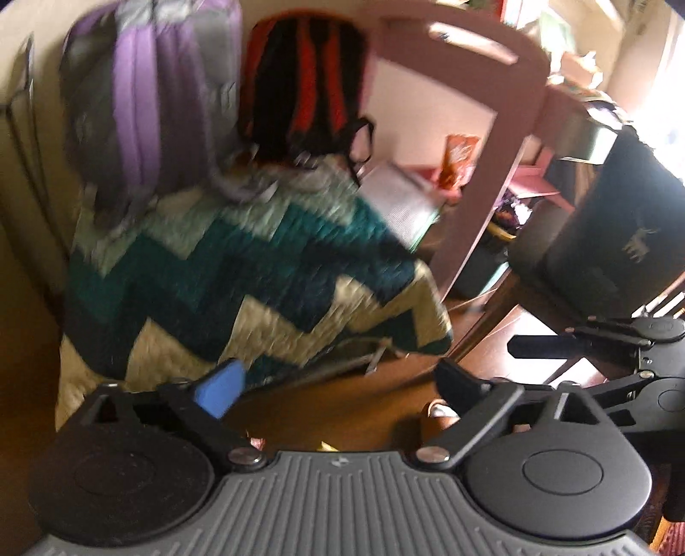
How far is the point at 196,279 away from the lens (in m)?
0.440

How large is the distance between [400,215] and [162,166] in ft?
1.858

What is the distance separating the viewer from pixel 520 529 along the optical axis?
0.036 m

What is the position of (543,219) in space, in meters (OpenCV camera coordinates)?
(0.449, -0.140, 0.592)

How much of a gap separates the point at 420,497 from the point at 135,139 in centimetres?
48.8

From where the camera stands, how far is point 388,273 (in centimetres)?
51.2

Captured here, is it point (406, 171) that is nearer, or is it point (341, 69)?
point (341, 69)

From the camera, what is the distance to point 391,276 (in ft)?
1.670

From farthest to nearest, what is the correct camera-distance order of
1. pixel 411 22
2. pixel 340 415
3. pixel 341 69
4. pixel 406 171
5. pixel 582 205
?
pixel 406 171 > pixel 340 415 > pixel 341 69 > pixel 411 22 > pixel 582 205

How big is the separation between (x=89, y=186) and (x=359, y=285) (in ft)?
1.663

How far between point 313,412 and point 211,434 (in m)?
0.703

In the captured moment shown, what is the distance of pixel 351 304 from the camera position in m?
0.482

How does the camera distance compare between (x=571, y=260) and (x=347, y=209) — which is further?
(x=347, y=209)

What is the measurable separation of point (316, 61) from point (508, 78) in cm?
39.4

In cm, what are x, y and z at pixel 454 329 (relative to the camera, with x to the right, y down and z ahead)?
(35.8, 14.3, 95.3)

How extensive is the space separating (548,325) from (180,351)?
614mm

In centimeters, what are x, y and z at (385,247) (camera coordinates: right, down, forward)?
(7.9, -6.2, 54.9)

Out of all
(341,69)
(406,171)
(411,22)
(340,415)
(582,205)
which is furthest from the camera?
(406,171)

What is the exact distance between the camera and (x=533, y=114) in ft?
1.160

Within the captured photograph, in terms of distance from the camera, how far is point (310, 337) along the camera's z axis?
1.597 feet

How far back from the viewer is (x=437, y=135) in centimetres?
97.2

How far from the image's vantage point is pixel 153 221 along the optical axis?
1.668ft

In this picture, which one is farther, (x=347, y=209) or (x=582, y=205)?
(x=347, y=209)
